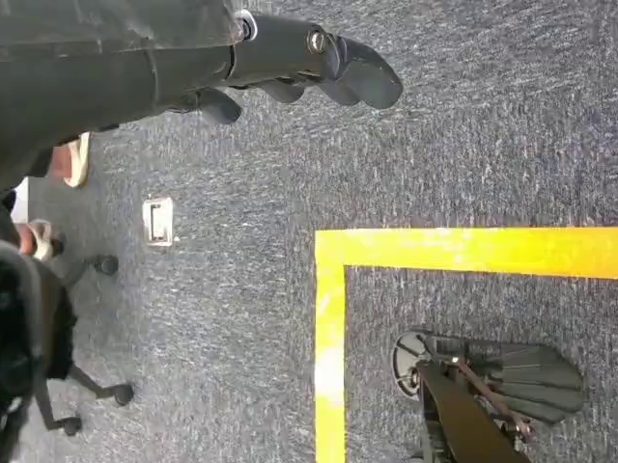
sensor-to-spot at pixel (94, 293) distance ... 85.8 centimetres
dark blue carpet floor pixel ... (516, 126)
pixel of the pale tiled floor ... No pale tiled floor in this image
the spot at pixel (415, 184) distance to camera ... 45.6 centimetres
